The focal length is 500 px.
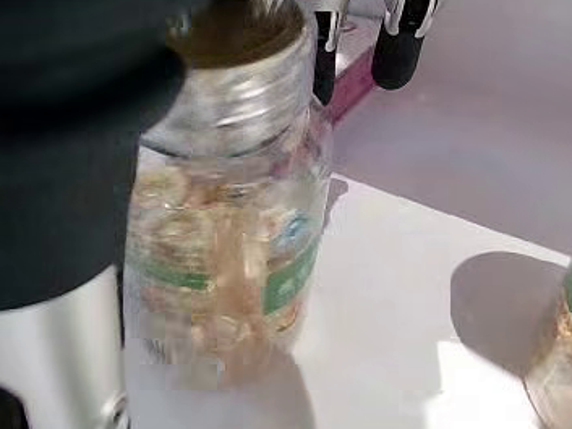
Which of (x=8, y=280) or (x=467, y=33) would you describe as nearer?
(x=8, y=280)

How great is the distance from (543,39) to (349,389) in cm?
22.1

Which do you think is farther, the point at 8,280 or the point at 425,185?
the point at 425,185

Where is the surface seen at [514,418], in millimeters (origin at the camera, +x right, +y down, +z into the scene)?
(66, 59, 144)

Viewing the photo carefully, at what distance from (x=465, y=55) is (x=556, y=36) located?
0.048 meters

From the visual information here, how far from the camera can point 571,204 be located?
21.3 cm

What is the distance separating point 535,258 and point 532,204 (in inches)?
1.32

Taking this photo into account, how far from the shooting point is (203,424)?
14.8 cm

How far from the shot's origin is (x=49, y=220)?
5.0cm

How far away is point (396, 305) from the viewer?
17.5cm

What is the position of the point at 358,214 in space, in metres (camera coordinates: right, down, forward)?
(0.031, 0.000, 0.210)

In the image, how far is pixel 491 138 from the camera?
25.4cm

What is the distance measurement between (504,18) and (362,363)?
0.703 feet

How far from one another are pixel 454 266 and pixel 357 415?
0.071 metres

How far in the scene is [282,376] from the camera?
0.158 m

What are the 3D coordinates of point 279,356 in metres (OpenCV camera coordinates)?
(-0.002, 0.045, 0.156)

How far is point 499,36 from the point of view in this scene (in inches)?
10.95

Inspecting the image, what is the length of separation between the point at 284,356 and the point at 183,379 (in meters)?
0.032

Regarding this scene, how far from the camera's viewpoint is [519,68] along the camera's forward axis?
282 mm

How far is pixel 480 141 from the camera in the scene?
0.251 m

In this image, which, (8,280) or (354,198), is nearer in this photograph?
(8,280)
